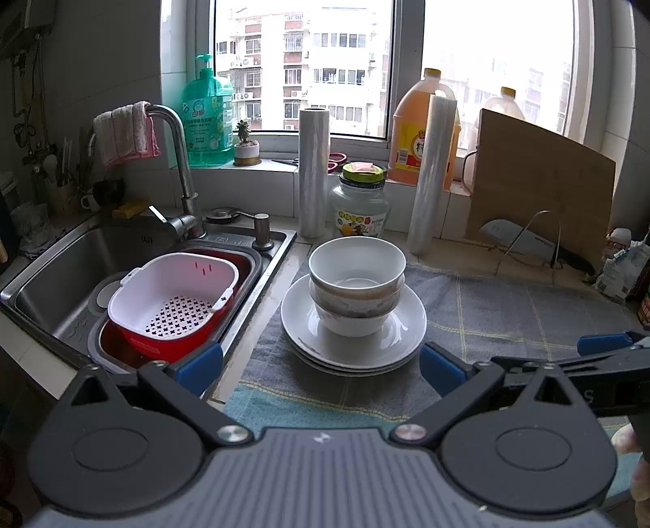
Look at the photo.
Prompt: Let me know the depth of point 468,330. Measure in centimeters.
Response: 40.5 centimeters from the camera.

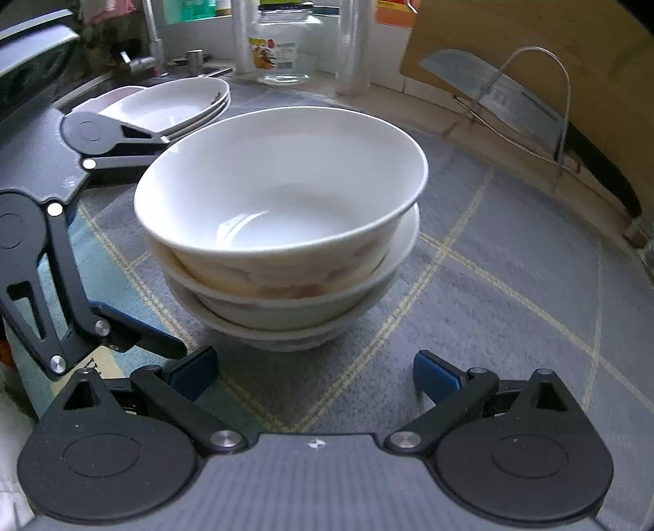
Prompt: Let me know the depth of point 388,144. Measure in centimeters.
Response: 11.3 centimeters from the camera.

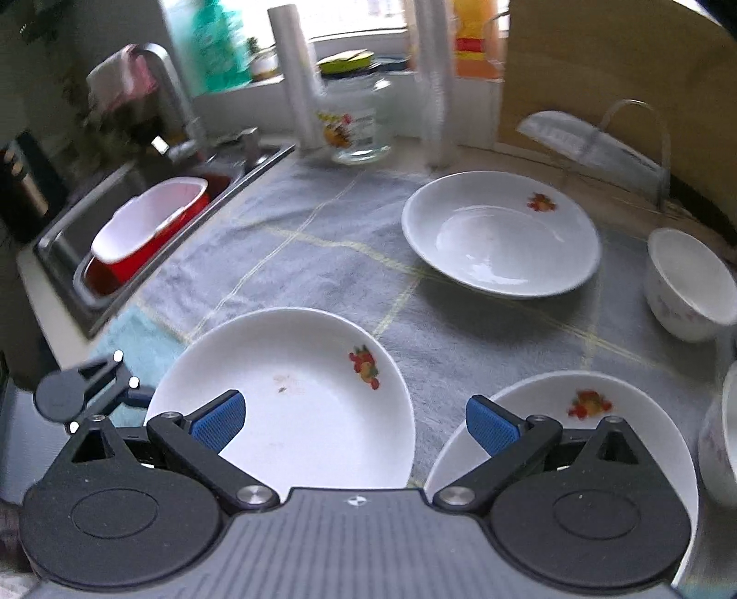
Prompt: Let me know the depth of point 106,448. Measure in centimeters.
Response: 7.0 centimeters from the camera.

